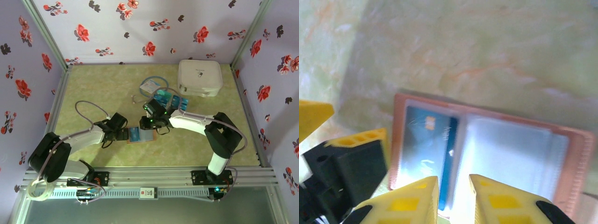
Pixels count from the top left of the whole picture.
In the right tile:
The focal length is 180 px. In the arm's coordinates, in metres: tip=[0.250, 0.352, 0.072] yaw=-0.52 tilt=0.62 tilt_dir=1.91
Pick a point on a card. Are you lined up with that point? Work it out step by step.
Card: pixel (427, 140)
Where the gripper would land if lowered vertically: (484, 156)
Offset right in the picture ≈ -0.051 m
Offset up in the picture ≈ 0.009 m
Picture right, in the arm's axes = (cos(yaw), sin(yaw)) = (cos(-0.52), sin(-0.52)) = (0.868, -0.497)
Picture up, in the arm's axes = (-sin(yaw), cos(yaw)) = (0.497, 0.868)
Move = offset right * picture right + offset up * picture up = -0.051 * (0.868, -0.497) + 0.009 * (0.497, 0.868) = (-0.040, 0.033) m
New position = tip + move = (0.250, 0.352) + (-0.040, 0.033) = (0.210, 0.385) m
Distance to move = sqrt((-0.040)^2 + 0.033^2) = 0.052 m
Lined up (within 0.02 m)? 0.052 >= 0.02, so no
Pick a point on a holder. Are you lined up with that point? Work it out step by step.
Holder: pixel (574, 163)
Where the gripper would land if lowered vertically: (484, 156)
Offset right in the picture ≈ 0.058 m
Offset up in the picture ≈ -0.001 m
Picture right, in the arm's axes = (cos(yaw), sin(yaw)) = (cos(-0.52), sin(-0.52)) = (0.868, -0.497)
Picture up, in the arm's axes = (-sin(yaw), cos(yaw)) = (0.497, 0.868)
Move = offset right * picture right + offset up * picture up = 0.058 * (0.868, -0.497) + (-0.001) * (0.497, 0.868) = (0.050, -0.030) m
New position = tip + move = (0.250, 0.352) + (0.050, -0.030) = (0.300, 0.322) m
Distance to move = sqrt(0.050^2 + (-0.030)^2) = 0.058 m
Lined up (within 0.02 m)? 0.058 >= 0.02, so no
